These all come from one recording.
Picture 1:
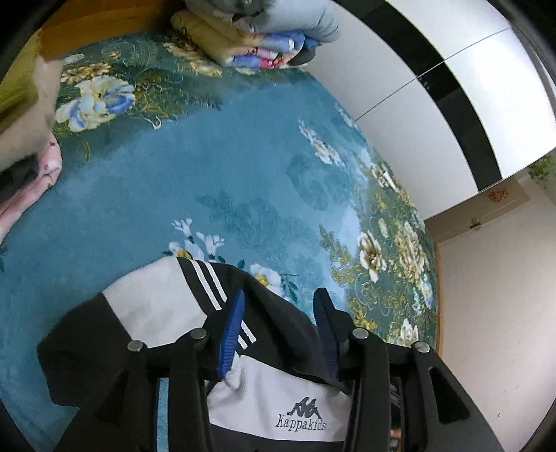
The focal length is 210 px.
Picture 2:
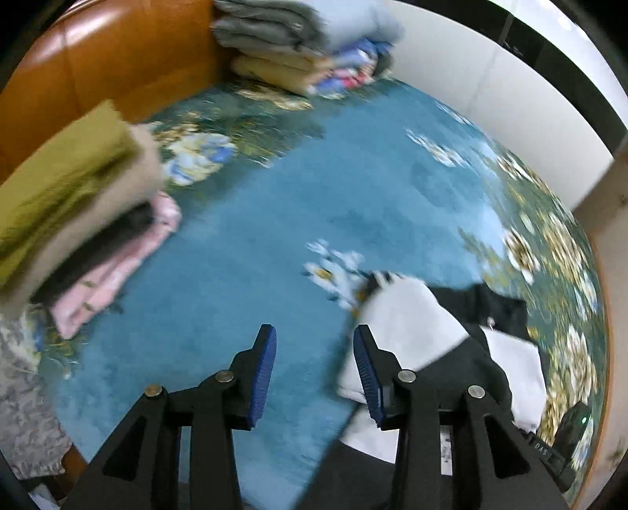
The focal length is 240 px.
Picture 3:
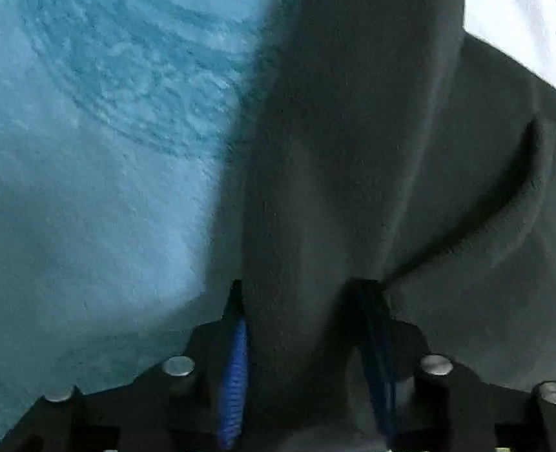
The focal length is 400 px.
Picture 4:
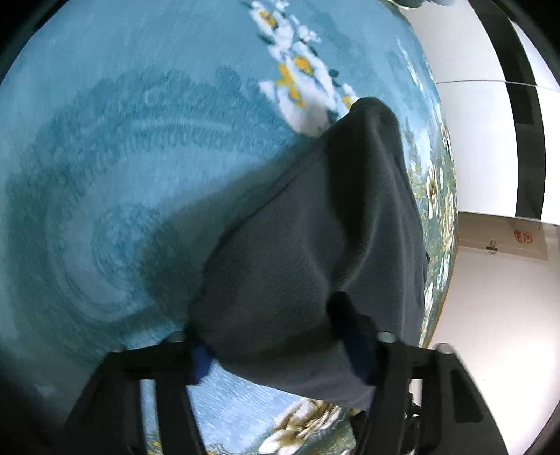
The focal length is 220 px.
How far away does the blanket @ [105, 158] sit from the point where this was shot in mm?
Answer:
About 79 millimetres
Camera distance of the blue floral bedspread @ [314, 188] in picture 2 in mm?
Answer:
About 438 millimetres
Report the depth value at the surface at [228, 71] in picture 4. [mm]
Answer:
About 114 millimetres
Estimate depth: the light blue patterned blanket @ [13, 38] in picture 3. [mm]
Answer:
About 98 millimetres
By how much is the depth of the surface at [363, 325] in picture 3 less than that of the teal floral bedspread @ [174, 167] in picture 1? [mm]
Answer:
231 millimetres
